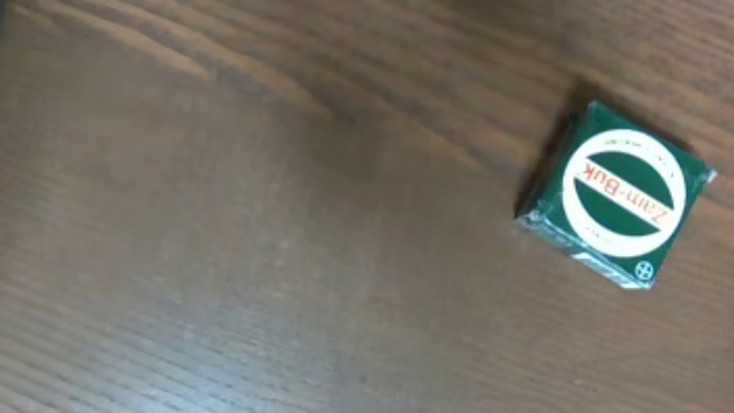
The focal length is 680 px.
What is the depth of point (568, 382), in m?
0.32
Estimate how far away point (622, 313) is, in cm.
31.9
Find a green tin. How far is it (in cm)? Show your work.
Location: (609, 205)
Endpoints: (579, 259), (653, 133)
Apparent span = √((653 − 579)² + (259 − 133)²) = 146 px
True span ≈ 6.4 cm
Distance = focal length × true span ÷ apparent span = 680 × 6.4 ÷ 146 = 29.8 cm
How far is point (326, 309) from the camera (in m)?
0.31
